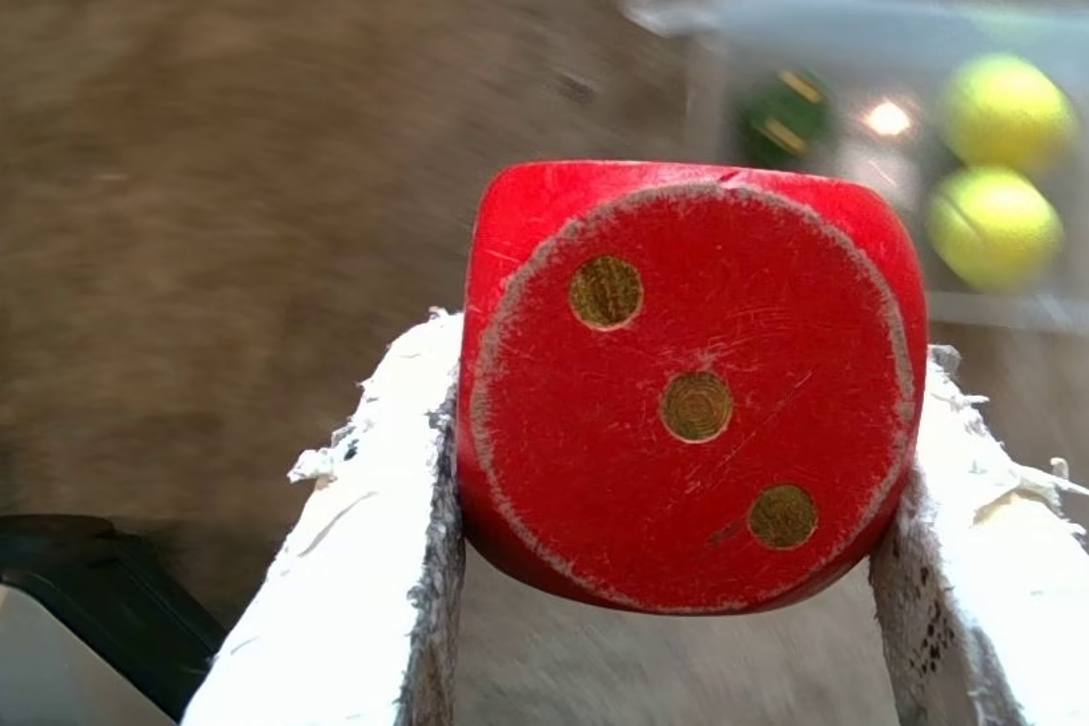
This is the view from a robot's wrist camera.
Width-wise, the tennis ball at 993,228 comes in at 84 millimeters.
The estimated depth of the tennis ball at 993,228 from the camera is 513 millimeters.
